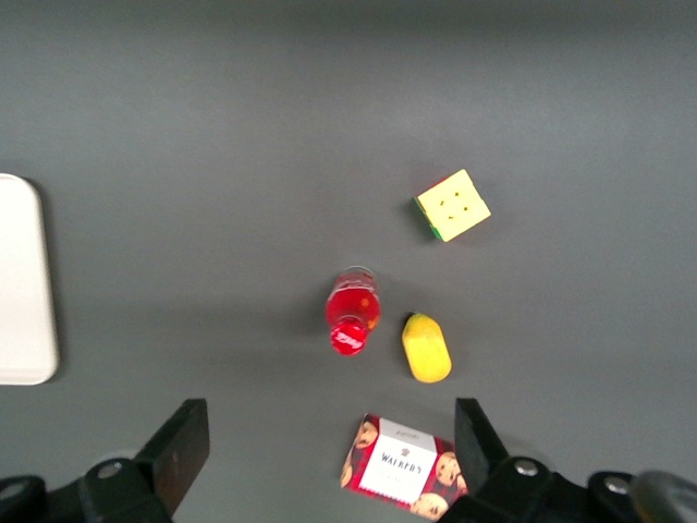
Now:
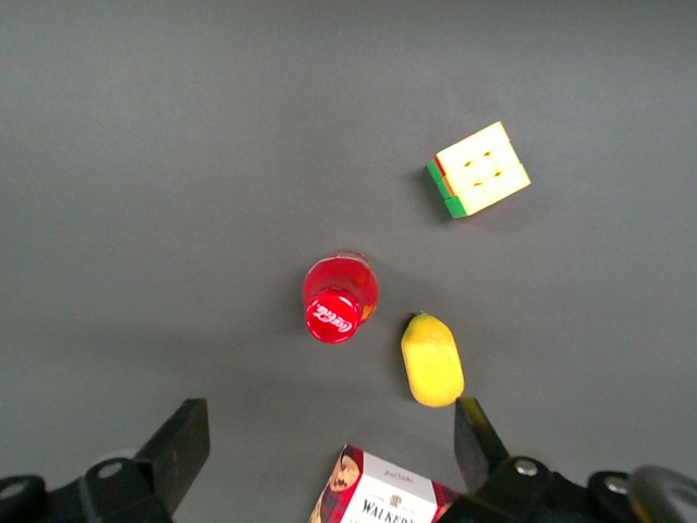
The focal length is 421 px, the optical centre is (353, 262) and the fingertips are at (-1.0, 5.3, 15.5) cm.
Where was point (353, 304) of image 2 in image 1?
[361, 329]
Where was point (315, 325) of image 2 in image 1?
[336, 344]
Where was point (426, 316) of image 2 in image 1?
[419, 315]
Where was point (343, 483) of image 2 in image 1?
[365, 441]
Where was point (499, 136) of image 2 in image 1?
[465, 180]
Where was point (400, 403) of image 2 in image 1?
[404, 380]
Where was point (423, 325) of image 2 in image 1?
[417, 323]
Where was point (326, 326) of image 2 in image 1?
[344, 345]
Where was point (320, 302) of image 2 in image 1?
[339, 330]
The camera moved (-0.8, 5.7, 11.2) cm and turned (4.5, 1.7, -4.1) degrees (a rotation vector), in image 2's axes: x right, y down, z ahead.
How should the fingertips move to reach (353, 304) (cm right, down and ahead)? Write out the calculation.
In image 1: (361, 329)
Lens distortion: small
With the camera's turn undone = (361, 329) rotated by (-4.5, -1.7, 4.1) degrees = (342, 363)
Shift in y = 363 - 304 = 59 px
Pixels from centre = 363 - 262 = 101 px
Depth = (focal length * move down - pixels from centre * move ahead) / shift = (421 * 5.7 - 101 * 11.2) / 59 = (2399.7 - 1131.2) / 59 = 1268.5 / 59 = 21.5 cm
Right of the camera = (x - centre x) * depth / focal length = (353 - 353) * 21.5 / 421 = 0.0 cm
Down from the camera = (y - centre y) * depth / focal length = (304 - 262) * 21.5 / 421 = 2.1 cm
From the fingertips = (right, down, depth) - fingertips = (0.0, 2.1, 21.5) - (-1.0, 5.3, 15.5) = (1.0, -3.2, 6.0) cm
Would the fingertips close on that exact spot? no
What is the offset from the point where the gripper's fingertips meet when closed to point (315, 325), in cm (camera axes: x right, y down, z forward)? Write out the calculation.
In image 1: (336, 344)
Lens distortion: small
With the camera's turn undone = (336, 344) rotated by (-4.5, -1.7, 4.1) degrees = (316, 377)
Shift in y = 377 - 325 = 52 px
Pixels from centre = 377 - 262 = 115 px
Depth = (focal length * move down - pixels from centre * move ahead) / shift = (421 * 5.7 - 115 * 11.2) / 52 = (2399.7 - 1288) / 52 = 1111.7 / 52 = 21.4 cm
Right of the camera = (x - centre x) * depth / focal length = (315 - 353) * 21.4 / 421 = -1.9 cm
Down from the camera = (y - centre y) * depth / focal length = (325 - 262) * 21.4 / 421 = 3.2 cm
From the fingertips = (right, down, depth) - fingertips = (-1.9, 3.2, 21.4) - (-1.0, 5.3, 15.5) = (-0.9, -2.1, 5.9) cm
Would the fingertips close on that exact spot? no
